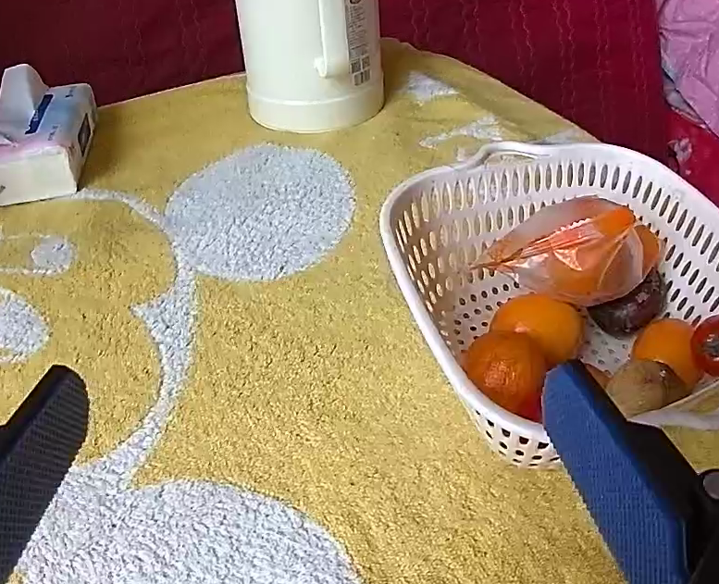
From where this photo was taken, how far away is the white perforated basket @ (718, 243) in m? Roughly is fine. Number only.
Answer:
0.24
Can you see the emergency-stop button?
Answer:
nope
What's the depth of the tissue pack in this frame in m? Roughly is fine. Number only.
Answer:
0.38
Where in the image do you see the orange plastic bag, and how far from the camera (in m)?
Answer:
(575, 248), 0.23 m
